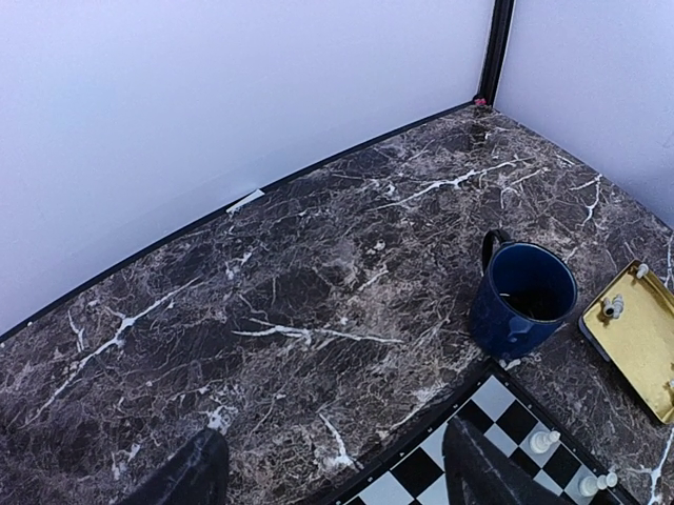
What's the distance from my viewpoint to the point at [631, 258]?
(a) 15.5 inches
(b) 8.0 inches
a

how far is it the point at [44, 379] to the point at [475, 217]
(a) 6.4 inches
(b) 12.0 inches
(c) 3.4 inches
(d) 22.7 inches
d

Estimate how far from the lens the point at [44, 379] is.
(a) 4.2 inches
(b) 6.0 inches
(c) 12.3 inches
(d) 8.6 inches
c

So how far away from us is the point at [257, 15] in this picture?
(a) 28.5 inches
(b) 6.9 inches
(c) 58.0 inches
(d) 14.0 inches
d

Looking at this photo, would you say the point at [215, 99] is nearer to the camera than the point at [507, 40]?
(a) Yes
(b) No
a

